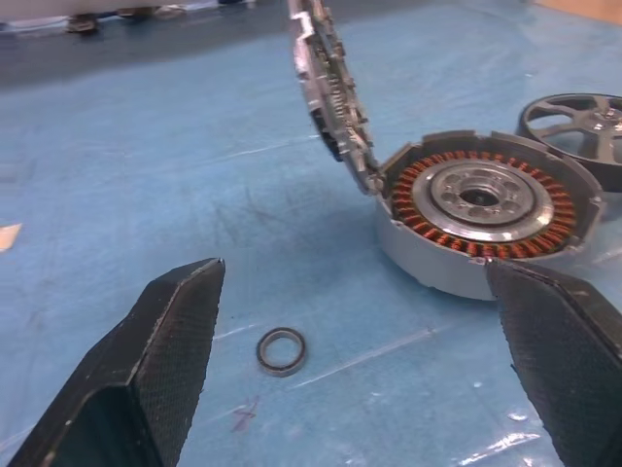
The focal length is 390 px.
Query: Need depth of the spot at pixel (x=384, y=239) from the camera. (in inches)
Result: Approximately 6.8 inches.
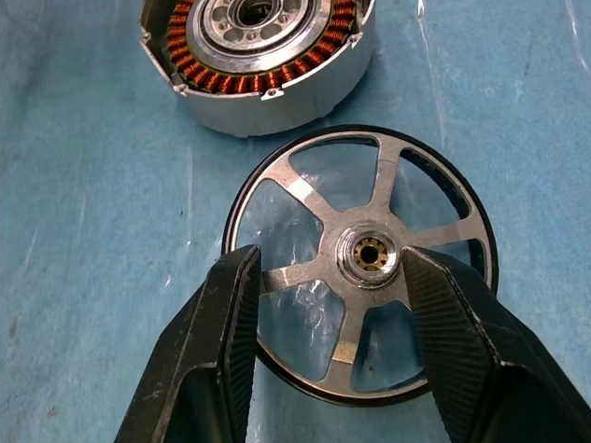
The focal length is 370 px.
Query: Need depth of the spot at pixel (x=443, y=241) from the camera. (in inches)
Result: Approximately 4.2 inches.
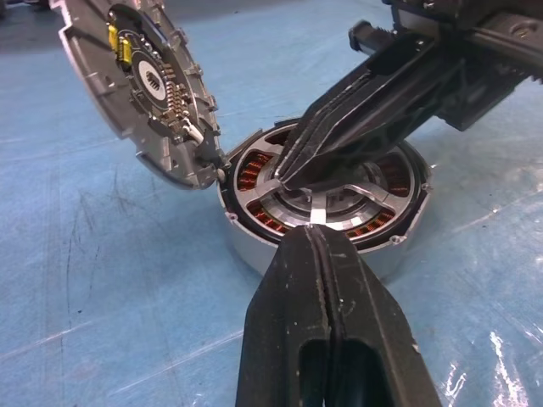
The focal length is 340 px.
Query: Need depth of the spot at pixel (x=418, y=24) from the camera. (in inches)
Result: Approximately 4.6 inches.
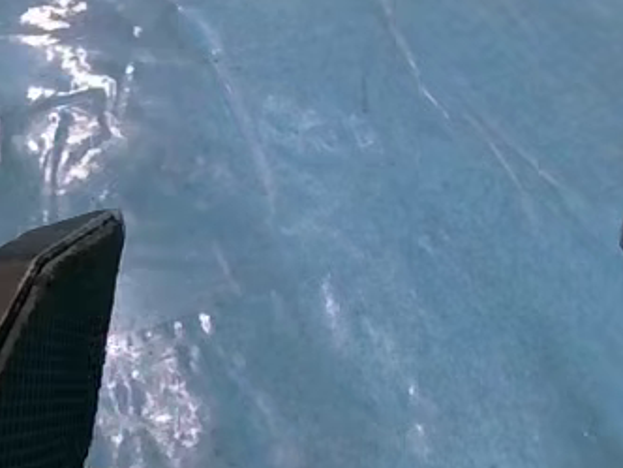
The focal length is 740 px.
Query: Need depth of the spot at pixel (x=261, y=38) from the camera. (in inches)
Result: Approximately 9.4 inches.
